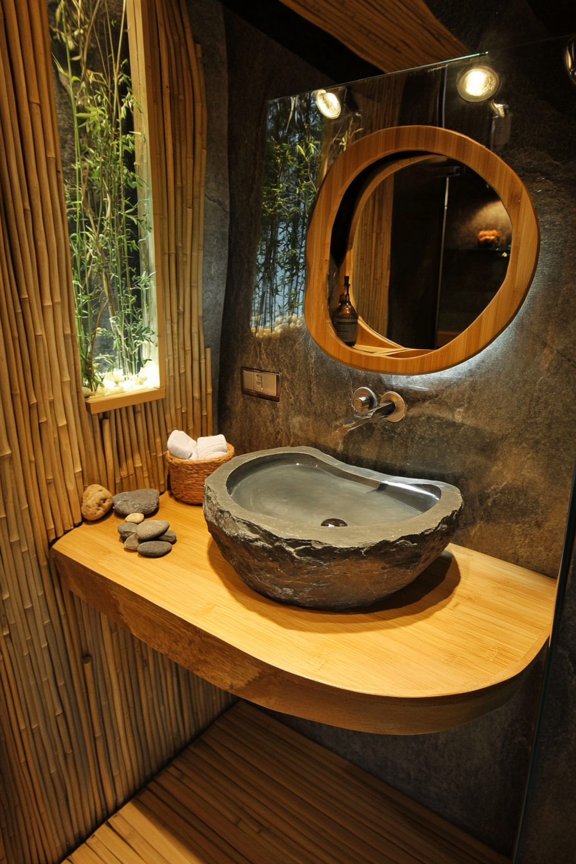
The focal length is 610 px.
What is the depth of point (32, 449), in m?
1.203
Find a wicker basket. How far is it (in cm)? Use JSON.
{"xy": [193, 475], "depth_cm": 141.8}
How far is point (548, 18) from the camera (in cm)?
100.5
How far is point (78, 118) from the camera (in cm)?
121.3
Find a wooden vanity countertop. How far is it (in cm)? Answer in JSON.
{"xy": [317, 649], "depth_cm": 96.7}
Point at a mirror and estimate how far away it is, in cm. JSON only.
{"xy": [418, 249], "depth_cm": 119.6}
